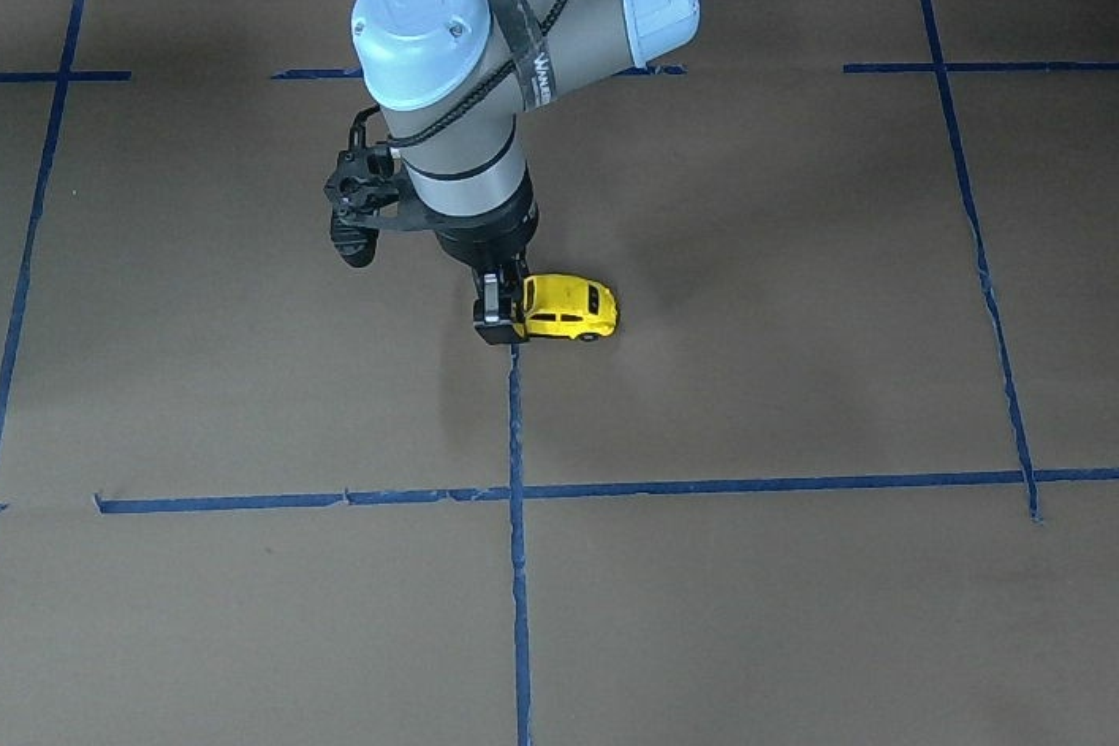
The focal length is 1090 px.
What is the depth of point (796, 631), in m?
0.801
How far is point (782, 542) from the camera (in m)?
0.824
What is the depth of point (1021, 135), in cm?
99.0
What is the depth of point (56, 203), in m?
0.921
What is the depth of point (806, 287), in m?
0.918
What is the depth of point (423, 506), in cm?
82.6
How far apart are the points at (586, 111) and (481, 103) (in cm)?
36.8
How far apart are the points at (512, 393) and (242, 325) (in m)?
0.225
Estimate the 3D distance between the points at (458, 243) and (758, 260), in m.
0.298
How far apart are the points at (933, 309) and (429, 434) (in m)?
0.429
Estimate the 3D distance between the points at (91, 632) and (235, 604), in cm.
10.2
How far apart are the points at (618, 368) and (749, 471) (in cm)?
13.3
